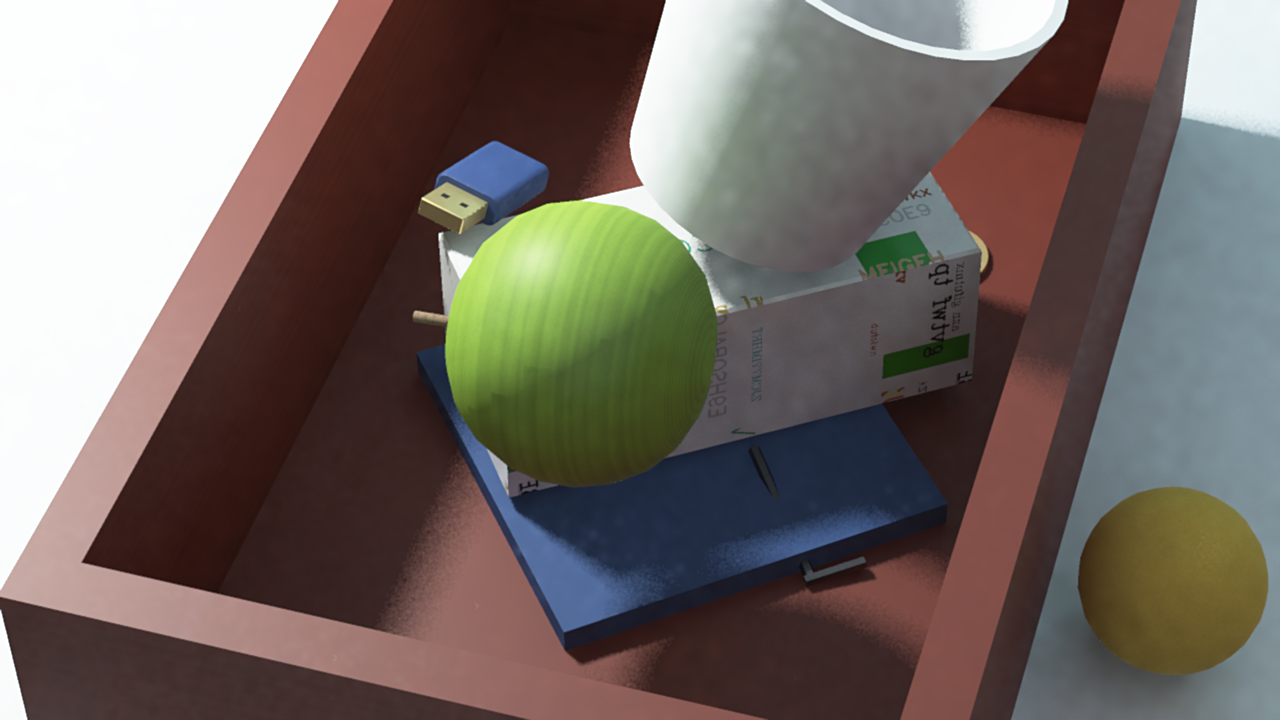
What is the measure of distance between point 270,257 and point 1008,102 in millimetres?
228

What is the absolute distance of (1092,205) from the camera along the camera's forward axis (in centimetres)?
75.3

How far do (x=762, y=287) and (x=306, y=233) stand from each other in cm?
11.0

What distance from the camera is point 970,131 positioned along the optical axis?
0.879 metres

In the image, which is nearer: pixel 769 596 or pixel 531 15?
pixel 769 596

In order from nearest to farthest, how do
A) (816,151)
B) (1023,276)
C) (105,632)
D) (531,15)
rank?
(105,632) → (816,151) → (1023,276) → (531,15)

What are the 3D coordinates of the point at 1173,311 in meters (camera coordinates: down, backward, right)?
(-0.012, -0.834, 0.136)

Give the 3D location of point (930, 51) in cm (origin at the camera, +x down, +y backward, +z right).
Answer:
(-6.6, -69.7, 6.2)

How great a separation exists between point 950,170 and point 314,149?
185mm

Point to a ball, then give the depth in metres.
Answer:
(1173, 580), 0.722 metres

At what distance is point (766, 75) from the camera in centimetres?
71.2

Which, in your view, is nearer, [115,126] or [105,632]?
[105,632]

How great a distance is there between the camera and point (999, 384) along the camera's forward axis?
813 millimetres

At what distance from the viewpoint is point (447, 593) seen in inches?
30.26

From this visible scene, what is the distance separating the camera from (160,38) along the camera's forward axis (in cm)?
91.7

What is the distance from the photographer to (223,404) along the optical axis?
74.8 cm

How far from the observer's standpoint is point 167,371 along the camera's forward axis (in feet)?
2.364

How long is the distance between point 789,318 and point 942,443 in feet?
0.191
